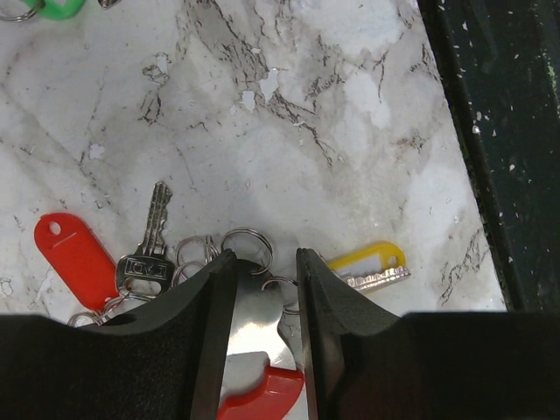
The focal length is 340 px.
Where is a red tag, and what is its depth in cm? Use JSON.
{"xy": [65, 240], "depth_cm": 14.6}
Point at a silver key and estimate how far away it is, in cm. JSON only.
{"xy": [149, 264], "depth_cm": 15.2}
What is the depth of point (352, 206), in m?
0.158
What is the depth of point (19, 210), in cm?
14.4
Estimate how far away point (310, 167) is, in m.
0.153
